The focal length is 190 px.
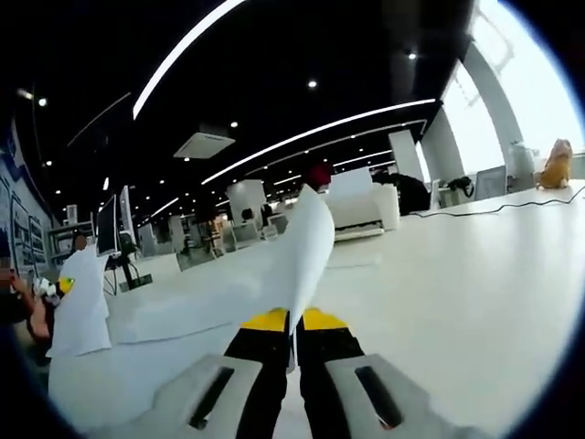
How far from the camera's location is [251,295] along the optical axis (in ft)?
1.081

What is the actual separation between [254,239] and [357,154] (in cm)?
420.6

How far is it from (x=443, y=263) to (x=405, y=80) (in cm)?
374.2

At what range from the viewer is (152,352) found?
0.152 metres

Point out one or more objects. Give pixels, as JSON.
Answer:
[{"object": "desk", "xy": [457, 274]}, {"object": "dark cable", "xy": [498, 207]}]

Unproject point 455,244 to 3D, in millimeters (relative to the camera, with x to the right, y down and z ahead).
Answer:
(327, 45, 284)

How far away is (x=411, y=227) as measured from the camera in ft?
1.820

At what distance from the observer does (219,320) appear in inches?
9.60

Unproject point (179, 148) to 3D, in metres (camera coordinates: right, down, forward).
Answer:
(-2.032, -1.318, 2.833)

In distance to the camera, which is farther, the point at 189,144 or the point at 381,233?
the point at 189,144

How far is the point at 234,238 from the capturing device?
3.197 meters

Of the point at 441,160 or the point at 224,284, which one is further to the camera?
the point at 441,160

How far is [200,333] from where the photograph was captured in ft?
0.684

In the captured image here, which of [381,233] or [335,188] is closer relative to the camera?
[381,233]

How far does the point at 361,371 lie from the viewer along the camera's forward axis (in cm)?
5.1

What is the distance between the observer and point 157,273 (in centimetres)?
158.1

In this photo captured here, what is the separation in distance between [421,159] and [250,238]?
5586mm

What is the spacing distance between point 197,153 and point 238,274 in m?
3.504
